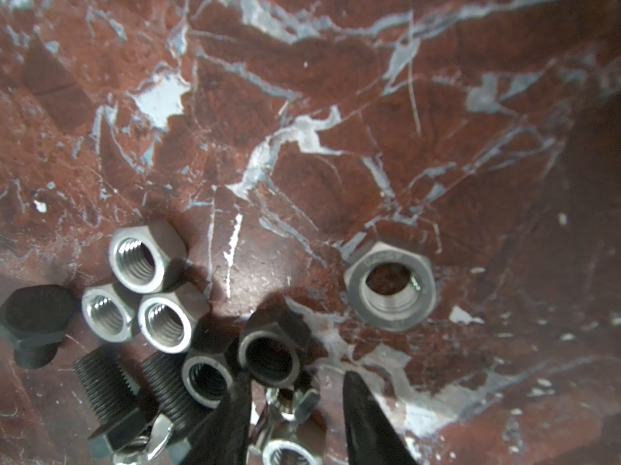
Is distance camera to the dark nut @ (270, 353) smaller than 5 centimeters?
=> No
From the camera, how far is the spot at pixel (2, 267)? Answer in centimeters. Leave out the unit.
=> 13
how about the spot at pixel (184, 447), is it farther than 5 centimeters from the camera
=> Yes
How far is the spot at pixel (410, 180) from where the picture was taken? Answer in centimeters. Leave out the unit.
=> 8
